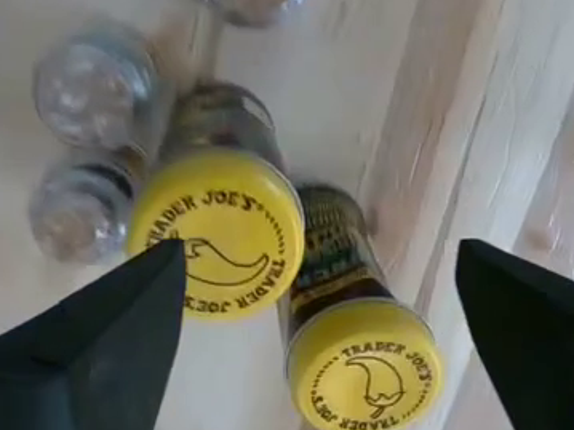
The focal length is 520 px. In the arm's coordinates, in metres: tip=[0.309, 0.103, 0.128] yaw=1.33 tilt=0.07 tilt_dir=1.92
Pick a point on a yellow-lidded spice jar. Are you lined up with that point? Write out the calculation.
Yellow-lidded spice jar: pixel (218, 200)
Going straight down, the gripper lands at: (305, 197)
Gap right in the picture ~ -0.023 m
Gap up in the picture ~ 0.002 m
Picture right, in the arm's axes = (cos(yaw), sin(yaw)) = (cos(1.33), sin(1.33)) = (0.238, 0.971)
Picture up, in the arm's axes = (-sin(yaw), cos(yaw)) = (-0.971, 0.238)
Move = gap right * picture right + gap up * picture up = -0.023 * (0.238, 0.971) + 0.002 * (-0.971, 0.238) = (-0.007, -0.022) m
Target = tip + move = (0.309, 0.103) + (-0.007, -0.022) = (0.302, 0.081) m
Distance to move = sqrt((-0.007)**2 + (-0.022)**2) = 0.023 m
Lined up (within 0.02 m)? 0.023 >= 0.02, so no
